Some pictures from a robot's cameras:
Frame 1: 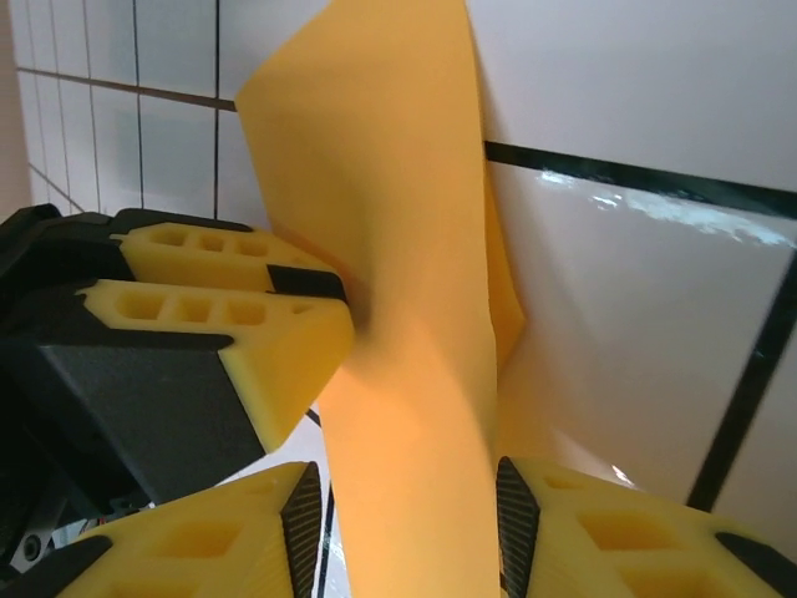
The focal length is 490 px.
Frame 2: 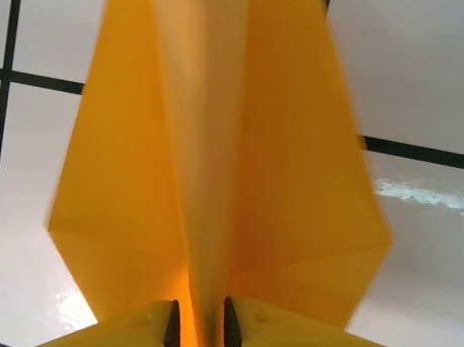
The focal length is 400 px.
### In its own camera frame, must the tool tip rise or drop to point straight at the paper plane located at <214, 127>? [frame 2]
up

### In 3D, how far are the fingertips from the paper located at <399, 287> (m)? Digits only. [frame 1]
0.055

